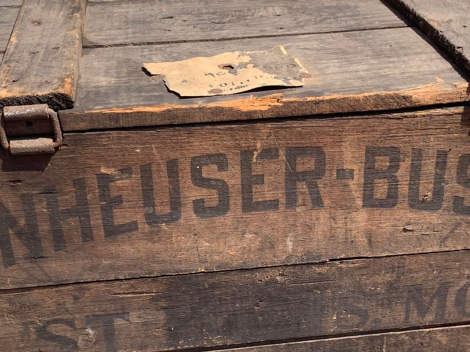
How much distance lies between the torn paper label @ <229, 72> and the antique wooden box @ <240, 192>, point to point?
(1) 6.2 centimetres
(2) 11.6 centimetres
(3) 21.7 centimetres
(2) 11.6 centimetres
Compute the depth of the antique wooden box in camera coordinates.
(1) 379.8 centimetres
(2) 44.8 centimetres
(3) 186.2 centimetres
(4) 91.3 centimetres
(4) 91.3 centimetres
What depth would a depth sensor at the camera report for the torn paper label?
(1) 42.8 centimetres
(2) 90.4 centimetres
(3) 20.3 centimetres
(2) 90.4 centimetres
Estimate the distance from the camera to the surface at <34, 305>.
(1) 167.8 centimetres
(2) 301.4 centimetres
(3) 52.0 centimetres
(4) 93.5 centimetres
(4) 93.5 centimetres
